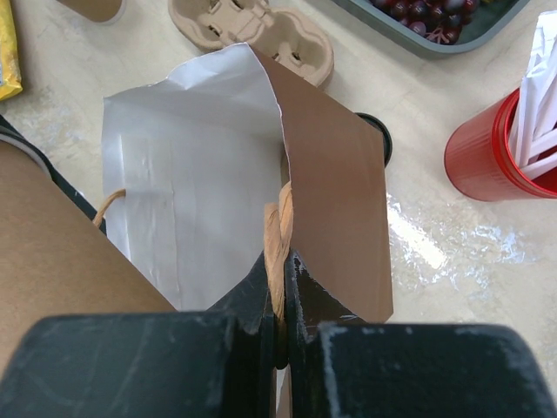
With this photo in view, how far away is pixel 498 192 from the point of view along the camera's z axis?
1.139ft

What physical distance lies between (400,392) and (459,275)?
1.483ft

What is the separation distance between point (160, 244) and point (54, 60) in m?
0.444

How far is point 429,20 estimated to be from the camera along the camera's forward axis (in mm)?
388

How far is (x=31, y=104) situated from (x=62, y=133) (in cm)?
6.9

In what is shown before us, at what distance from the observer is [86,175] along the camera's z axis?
1.630 ft

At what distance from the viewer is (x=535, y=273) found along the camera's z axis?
16.30 inches

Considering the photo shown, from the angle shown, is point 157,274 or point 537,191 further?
point 537,191

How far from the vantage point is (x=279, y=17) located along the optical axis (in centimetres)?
38.8

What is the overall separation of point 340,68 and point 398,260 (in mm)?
260

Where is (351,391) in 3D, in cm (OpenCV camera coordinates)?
(0.6, 1.5, 3.0)

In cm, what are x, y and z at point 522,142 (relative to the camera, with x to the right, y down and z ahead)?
(21.0, -6.4, 29.9)

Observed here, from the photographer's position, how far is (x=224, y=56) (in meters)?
0.175

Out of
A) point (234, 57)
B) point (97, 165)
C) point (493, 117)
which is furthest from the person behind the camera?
point (97, 165)

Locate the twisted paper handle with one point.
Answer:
(276,235)

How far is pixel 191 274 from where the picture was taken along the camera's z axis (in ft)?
0.856

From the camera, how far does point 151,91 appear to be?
0.675ft

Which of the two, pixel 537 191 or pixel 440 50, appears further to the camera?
pixel 440 50
